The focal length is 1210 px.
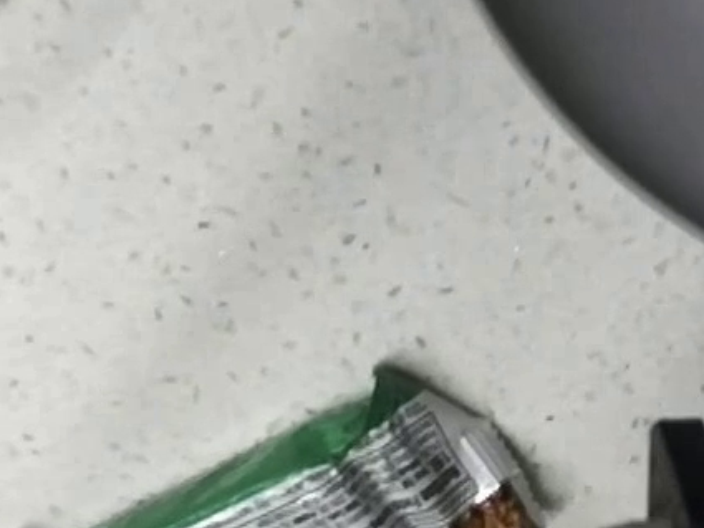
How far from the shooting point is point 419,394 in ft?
0.911

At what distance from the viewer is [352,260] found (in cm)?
27.7

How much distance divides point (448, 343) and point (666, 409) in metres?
0.054

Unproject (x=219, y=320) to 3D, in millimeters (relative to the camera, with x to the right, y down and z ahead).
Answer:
(-30, 13, 287)

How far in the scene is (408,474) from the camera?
0.275m

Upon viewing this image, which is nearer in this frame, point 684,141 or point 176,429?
point 684,141

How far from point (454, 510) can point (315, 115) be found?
95mm

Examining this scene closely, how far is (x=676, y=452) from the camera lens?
0.150 metres

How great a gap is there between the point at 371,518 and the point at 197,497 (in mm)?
42

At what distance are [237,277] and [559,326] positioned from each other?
7.4 cm

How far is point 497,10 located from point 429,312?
74 mm

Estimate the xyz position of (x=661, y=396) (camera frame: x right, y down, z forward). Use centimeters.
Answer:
(7.3, 3.1, 27.6)

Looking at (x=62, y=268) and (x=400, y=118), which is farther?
(x=62, y=268)

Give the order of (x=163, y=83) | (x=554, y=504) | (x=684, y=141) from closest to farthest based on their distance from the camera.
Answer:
(x=684, y=141) → (x=163, y=83) → (x=554, y=504)

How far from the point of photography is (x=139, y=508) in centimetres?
30.3

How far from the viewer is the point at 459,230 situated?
0.270m

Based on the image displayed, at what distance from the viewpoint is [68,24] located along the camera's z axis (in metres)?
0.267

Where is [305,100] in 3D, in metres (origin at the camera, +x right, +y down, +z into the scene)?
(-0.009, -0.035, 0.265)

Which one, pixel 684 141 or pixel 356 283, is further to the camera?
pixel 356 283

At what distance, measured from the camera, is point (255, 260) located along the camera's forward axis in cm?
28.0

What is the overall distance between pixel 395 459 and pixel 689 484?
0.138 m

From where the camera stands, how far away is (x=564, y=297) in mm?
271

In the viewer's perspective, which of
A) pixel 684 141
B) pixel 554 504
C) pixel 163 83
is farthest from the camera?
pixel 554 504
